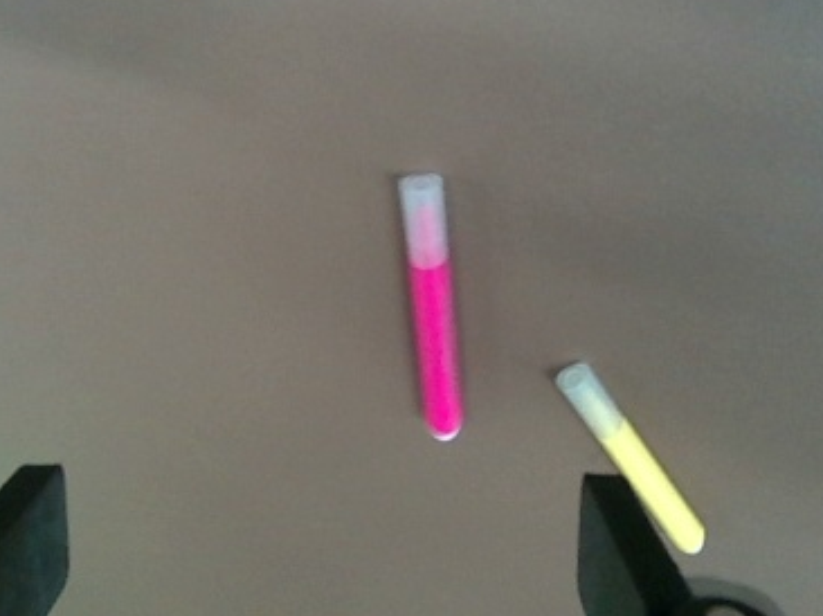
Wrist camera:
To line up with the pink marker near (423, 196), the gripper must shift right.
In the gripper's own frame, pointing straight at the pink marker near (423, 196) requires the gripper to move up.
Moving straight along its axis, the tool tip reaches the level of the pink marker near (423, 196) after 172 mm.
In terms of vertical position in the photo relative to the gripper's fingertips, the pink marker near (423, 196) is further up.
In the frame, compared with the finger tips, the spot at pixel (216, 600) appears lower.
